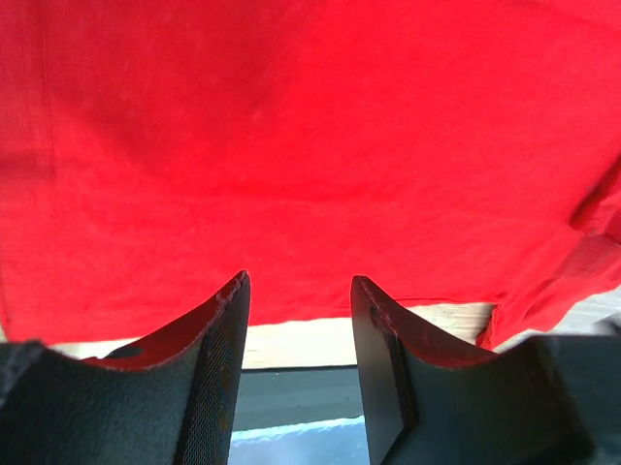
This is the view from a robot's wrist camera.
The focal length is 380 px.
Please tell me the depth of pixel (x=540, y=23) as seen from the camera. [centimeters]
About 17.7 centimeters.
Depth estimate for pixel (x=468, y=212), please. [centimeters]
About 26.0 centimeters.
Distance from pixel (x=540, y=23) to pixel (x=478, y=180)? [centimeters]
About 9.1 centimeters.
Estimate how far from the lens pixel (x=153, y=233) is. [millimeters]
About 189 millimeters.
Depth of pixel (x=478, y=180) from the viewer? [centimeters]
About 24.1 centimeters.
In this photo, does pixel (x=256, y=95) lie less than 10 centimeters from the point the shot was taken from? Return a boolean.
False
